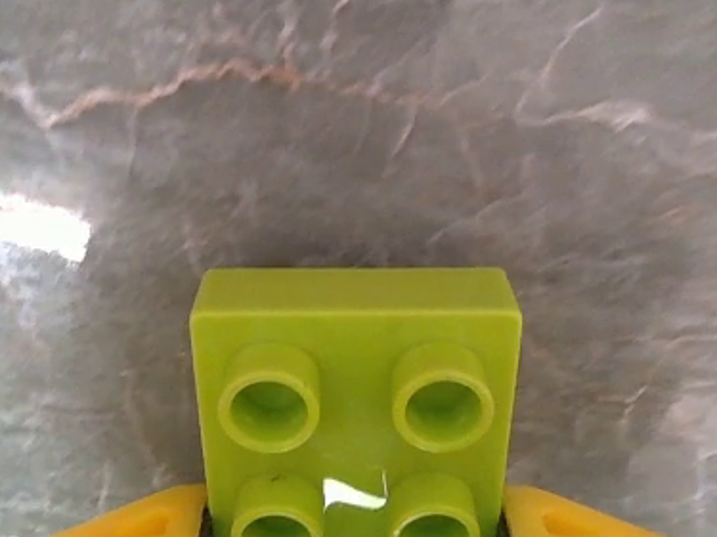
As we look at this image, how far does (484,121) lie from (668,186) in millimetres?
23

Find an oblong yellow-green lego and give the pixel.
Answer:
(354, 362)

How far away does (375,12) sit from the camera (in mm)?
76

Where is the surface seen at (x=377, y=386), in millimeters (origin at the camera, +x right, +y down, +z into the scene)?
(2, 12, 77)

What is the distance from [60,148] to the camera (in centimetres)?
7.9

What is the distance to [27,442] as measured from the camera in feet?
0.302

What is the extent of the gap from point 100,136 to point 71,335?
2.4 cm

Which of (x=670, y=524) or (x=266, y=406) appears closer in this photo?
(x=266, y=406)

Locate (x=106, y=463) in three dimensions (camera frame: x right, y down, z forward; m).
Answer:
(-0.032, 0.024, 0.094)

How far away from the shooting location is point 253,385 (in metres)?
0.077

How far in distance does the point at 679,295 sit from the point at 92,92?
0.071m

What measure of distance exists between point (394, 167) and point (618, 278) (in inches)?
1.19

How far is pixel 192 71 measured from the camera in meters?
0.077

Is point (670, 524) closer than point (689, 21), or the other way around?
point (689, 21)

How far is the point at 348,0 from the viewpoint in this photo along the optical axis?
0.075 meters

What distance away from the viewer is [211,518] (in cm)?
8.2

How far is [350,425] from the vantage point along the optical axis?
7.9 centimetres
